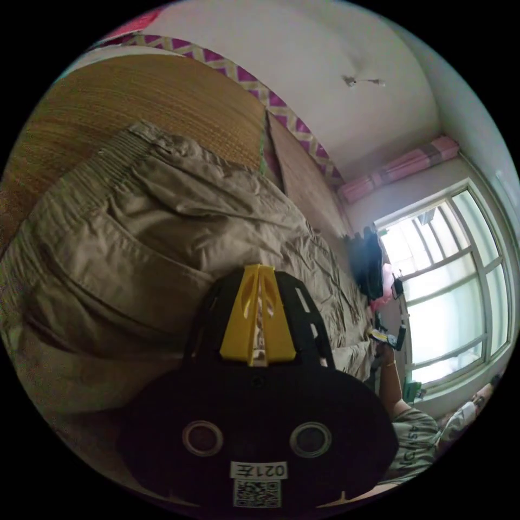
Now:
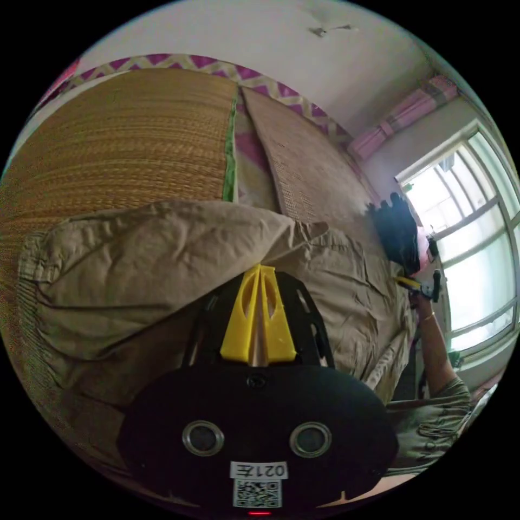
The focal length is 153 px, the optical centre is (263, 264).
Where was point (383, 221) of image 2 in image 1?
[355, 250]
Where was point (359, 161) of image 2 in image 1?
[344, 203]
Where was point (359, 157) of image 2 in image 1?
[346, 200]
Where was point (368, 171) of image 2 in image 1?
[350, 213]
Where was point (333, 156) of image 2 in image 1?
[325, 194]
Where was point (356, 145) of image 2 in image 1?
[345, 189]
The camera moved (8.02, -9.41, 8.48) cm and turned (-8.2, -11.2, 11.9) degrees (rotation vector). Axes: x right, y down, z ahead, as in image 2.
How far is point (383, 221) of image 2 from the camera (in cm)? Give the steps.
In image 1: (355, 250)
Lens distortion: too large to triangulate
Depth ~ 59.2 cm
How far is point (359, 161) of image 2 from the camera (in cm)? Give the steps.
In image 1: (344, 203)
Lens distortion: too large to triangulate
Depth ~ 142.5 cm
